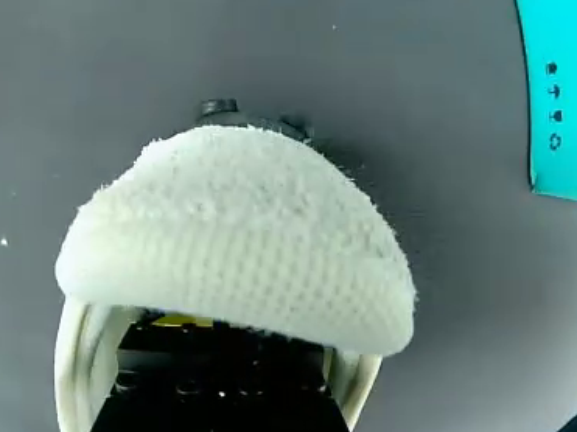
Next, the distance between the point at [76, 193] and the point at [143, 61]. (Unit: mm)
roughly 66 millimetres
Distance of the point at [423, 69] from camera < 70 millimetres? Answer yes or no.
No.
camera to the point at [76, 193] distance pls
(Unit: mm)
123 millimetres from the camera.
